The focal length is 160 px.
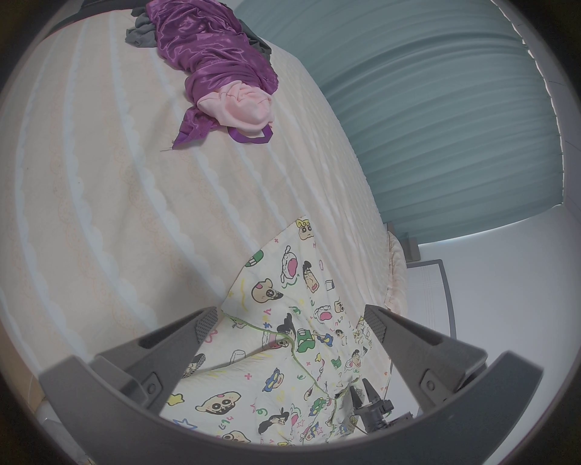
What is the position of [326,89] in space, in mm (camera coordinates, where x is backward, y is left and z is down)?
(-1019, -315, -1208)

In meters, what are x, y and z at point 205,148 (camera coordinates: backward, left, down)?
(-0.189, 0.118, -0.118)

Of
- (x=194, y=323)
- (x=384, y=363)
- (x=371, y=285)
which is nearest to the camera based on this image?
(x=194, y=323)

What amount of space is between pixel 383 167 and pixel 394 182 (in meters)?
0.171

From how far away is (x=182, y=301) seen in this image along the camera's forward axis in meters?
0.134

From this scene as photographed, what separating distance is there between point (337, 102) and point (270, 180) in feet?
4.402

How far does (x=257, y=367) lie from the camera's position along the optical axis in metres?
0.153

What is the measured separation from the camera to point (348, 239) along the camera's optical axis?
1.563 ft

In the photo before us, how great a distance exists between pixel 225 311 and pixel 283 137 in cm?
36.5

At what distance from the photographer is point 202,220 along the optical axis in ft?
0.564

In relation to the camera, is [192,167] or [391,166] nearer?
[192,167]

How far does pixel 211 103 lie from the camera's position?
173 mm

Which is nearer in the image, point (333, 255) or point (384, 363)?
point (333, 255)

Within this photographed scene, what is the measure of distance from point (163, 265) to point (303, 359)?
0.846 ft

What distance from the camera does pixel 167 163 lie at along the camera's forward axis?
0.483 feet

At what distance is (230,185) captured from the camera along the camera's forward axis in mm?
211

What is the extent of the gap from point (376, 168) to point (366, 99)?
0.598m

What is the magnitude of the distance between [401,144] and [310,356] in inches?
59.87

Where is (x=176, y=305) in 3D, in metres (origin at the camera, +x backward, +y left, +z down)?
(-0.129, 0.114, 0.074)

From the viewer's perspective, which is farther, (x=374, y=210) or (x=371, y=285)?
(x=374, y=210)

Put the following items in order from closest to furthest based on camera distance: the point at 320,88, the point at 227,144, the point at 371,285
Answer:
1. the point at 227,144
2. the point at 371,285
3. the point at 320,88

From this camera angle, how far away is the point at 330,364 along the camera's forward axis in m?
0.273

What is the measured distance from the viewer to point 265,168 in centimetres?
27.1
